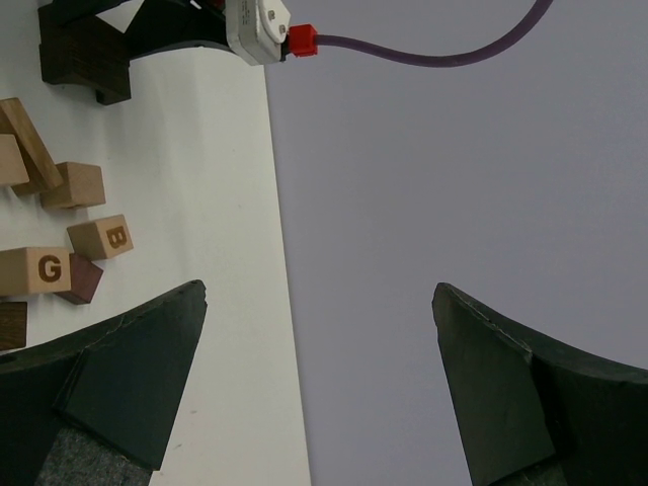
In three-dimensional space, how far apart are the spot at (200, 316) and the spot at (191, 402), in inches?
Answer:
About 12.8 in apart.
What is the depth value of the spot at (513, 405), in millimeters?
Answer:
Somewhere near 82 mm.
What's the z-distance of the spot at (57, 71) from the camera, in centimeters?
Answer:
29.6 cm or so.
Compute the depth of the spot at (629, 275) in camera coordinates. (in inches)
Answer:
It's about 21.6 in away.
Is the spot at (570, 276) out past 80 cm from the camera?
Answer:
no
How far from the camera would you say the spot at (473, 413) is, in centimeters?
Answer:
The spot at (473, 413) sits about 10.6 cm away.
